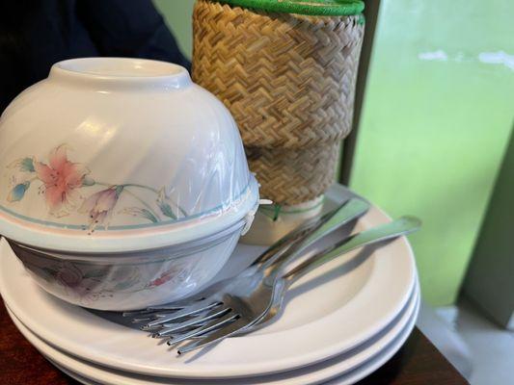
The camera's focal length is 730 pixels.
What's the camera depth reading for the floral pattern bowl at (129, 272)?
Answer:
39.2 cm
What's the depth to the metal fork at (282, 282)?
Answer:
48.4 cm
